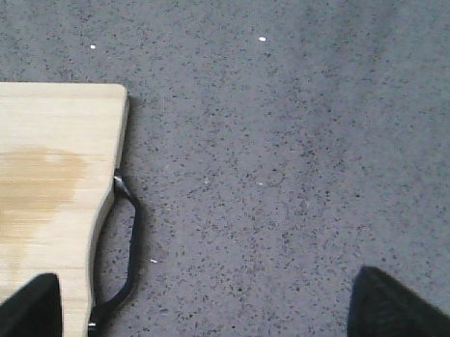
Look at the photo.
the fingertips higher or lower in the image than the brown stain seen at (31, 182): Lower
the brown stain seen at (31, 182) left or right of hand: Left
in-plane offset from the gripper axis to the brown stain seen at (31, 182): Left 11.7 cm, down 4.4 cm
